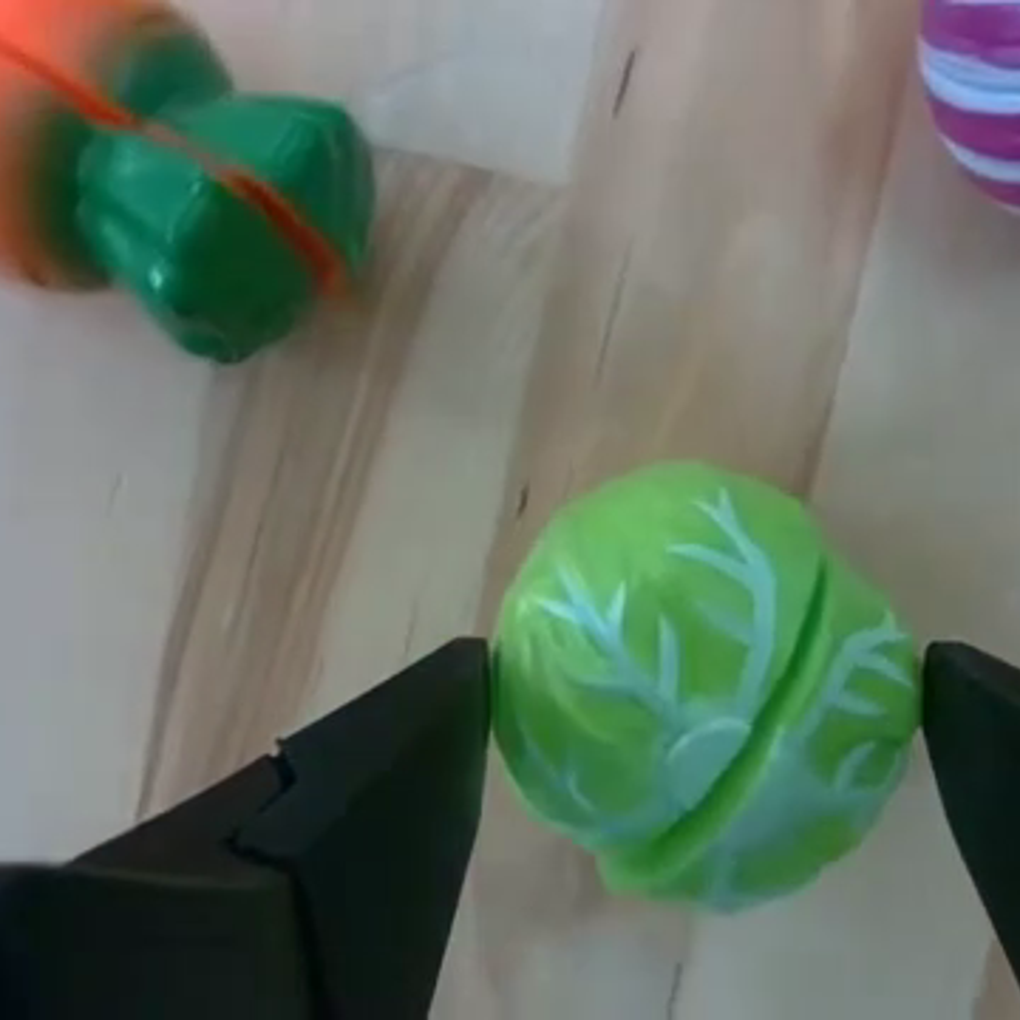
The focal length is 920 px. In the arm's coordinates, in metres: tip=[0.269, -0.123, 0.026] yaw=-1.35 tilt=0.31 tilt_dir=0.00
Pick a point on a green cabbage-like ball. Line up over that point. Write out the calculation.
Green cabbage-like ball: at (704, 655)
Spot straight below the gripper: (710, 679)
Offset right in the image ≈ -0.001 m
Offset up in the image ≈ 0.004 m
Image right, in the arm's axes = (cos(yaw), sin(yaw)) = (cos(-1.35), sin(-1.35)) = (0.219, -0.976)
Image up, in the arm's axes = (-sin(yaw), cos(yaw)) = (0.976, 0.219)
Move = offset right × image right + offset up × image up = -0.001 × (0.219, -0.976) + 0.004 × (0.976, 0.219) = (0.004, 0.002) m
Goal = tip + move = (0.269, -0.123) + (0.004, 0.002) = (0.273, -0.121) m
Distance to move = √(0.004² + 0.002²) = 0.004 m
Lined up to begin with (within 0.02 m)? 0.004 < 0.02, so yes
